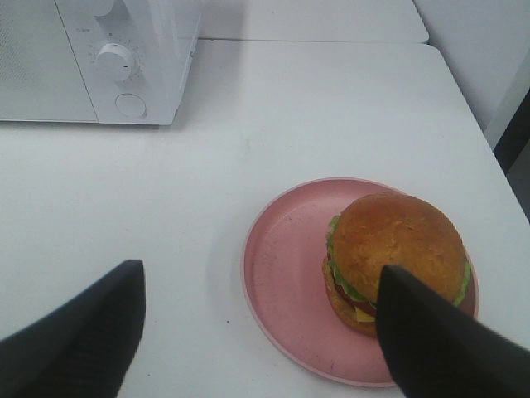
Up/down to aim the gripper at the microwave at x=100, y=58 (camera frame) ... up
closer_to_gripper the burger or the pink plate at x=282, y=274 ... burger
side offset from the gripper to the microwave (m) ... 0.165 to the left
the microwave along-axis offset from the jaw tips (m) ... 0.357
